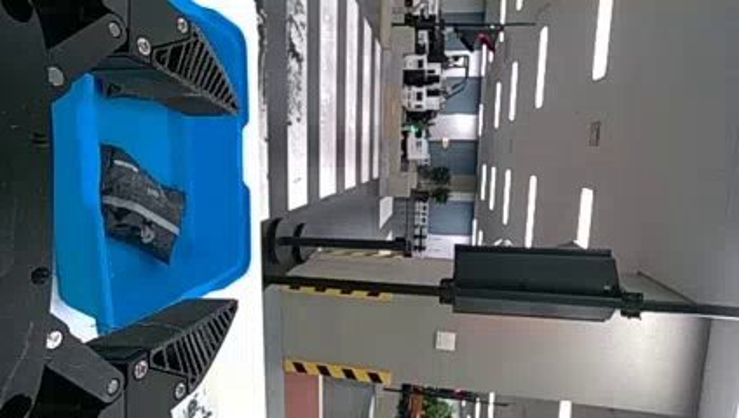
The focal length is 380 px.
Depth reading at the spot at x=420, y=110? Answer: approximately 9.7 metres
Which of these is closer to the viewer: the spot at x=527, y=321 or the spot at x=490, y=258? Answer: the spot at x=490, y=258
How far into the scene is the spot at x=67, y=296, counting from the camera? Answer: approximately 0.3 metres
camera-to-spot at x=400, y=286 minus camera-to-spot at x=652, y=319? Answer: approximately -0.5 metres
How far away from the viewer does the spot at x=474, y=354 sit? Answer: approximately 2.5 metres
